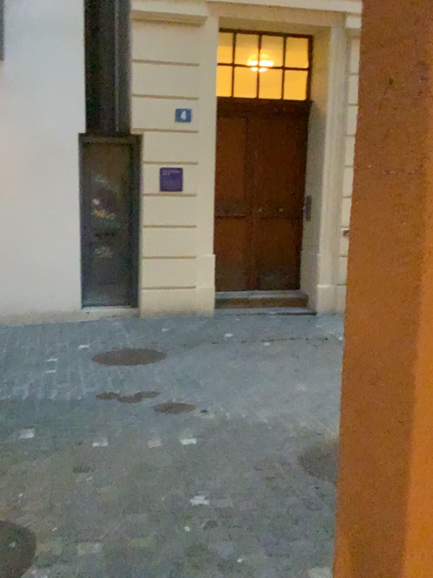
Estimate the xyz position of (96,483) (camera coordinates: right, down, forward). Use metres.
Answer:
(-0.58, 0.94, 3.15)

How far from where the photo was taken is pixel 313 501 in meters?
2.99

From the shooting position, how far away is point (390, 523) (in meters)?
1.49

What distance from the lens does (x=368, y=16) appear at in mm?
1602

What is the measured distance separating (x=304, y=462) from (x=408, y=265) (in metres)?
2.26

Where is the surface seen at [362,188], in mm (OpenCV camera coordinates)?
(366, -251, 1638)

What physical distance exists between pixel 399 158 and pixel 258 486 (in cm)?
210

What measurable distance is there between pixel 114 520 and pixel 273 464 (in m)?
0.96

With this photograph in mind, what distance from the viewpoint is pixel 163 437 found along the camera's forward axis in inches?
149

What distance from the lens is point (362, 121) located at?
5.34ft

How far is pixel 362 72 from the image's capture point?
162cm

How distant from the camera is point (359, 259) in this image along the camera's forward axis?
1.67m

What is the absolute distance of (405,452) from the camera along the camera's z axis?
4.53 feet

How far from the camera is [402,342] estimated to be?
4.66 ft

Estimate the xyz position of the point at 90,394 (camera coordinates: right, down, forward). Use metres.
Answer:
(-0.91, 0.76, 4.68)
